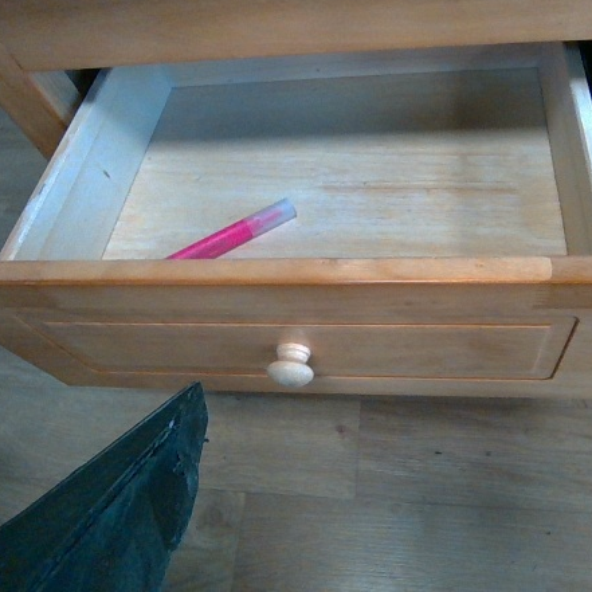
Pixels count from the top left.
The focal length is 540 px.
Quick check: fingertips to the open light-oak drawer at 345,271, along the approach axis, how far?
13.0 cm
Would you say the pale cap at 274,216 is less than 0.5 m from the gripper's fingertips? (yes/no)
yes
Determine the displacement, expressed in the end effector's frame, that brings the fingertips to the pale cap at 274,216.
left by 8.1 cm / down by 9.2 cm / forward by 29.2 cm
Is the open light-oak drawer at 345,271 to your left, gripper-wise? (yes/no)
yes
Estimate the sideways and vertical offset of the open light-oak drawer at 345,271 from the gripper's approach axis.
left by 2.0 cm / down by 4.7 cm
